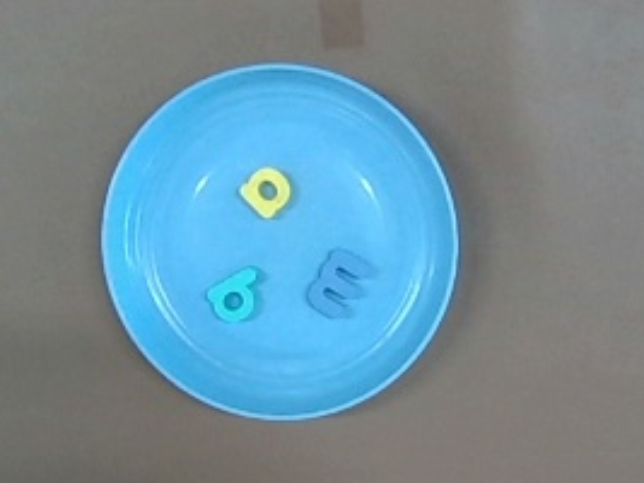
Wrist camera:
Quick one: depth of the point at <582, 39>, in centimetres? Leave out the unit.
52.8
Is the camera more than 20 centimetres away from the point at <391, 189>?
Yep
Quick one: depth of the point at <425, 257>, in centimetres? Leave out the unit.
53.3
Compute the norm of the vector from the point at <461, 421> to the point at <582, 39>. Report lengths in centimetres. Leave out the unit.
23.0
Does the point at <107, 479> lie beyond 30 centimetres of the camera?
Yep
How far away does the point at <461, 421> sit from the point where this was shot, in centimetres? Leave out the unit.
54.6
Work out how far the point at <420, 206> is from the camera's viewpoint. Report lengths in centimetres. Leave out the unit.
53.1
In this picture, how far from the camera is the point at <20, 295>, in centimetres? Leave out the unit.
56.0
